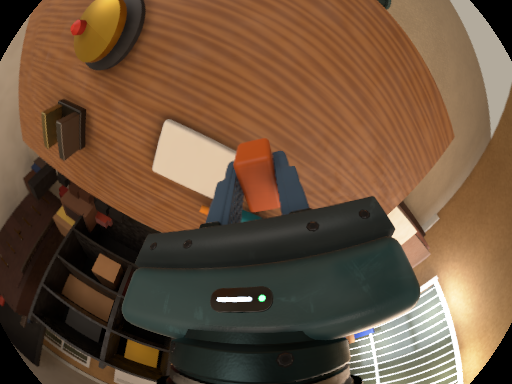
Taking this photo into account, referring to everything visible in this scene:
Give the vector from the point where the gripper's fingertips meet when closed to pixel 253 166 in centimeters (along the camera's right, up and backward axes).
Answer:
(-0.4, -0.6, 3.3)

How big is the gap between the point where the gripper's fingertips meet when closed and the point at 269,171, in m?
0.03

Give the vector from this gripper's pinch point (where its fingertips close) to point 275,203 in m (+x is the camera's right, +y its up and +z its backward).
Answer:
(0.014, -0.033, 0.013)

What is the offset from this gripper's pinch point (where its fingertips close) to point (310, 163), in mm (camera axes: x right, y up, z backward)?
(97, 28, -149)

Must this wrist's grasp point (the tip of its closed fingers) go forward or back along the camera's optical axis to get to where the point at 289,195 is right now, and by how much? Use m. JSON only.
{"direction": "back", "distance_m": 0.058}

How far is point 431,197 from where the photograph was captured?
1285mm

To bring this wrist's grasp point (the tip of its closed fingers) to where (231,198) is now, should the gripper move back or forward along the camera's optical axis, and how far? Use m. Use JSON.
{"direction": "back", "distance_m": 0.045}

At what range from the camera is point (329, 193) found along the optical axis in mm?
342

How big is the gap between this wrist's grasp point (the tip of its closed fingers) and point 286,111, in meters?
0.14

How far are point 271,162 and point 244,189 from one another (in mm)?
30

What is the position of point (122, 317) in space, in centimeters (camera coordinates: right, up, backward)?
(-134.5, -126.5, -104.0)

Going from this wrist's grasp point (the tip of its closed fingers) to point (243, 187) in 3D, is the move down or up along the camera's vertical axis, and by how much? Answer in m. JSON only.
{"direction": "down", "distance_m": 0.020}

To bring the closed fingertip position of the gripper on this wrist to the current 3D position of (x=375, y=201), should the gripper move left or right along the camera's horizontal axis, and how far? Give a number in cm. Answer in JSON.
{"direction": "right", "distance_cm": 4.6}

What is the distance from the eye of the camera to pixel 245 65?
7.89 inches

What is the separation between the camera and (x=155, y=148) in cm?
27.9

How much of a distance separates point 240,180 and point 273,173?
0.080ft

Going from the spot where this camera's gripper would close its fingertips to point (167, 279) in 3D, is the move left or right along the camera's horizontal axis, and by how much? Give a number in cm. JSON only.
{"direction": "left", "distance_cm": 3.5}

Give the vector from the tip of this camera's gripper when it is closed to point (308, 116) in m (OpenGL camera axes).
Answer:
(0.081, 0.096, -0.096)

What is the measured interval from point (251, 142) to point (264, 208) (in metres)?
0.06

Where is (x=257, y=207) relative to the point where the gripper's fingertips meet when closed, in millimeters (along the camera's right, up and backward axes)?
(-1, -36, 10)
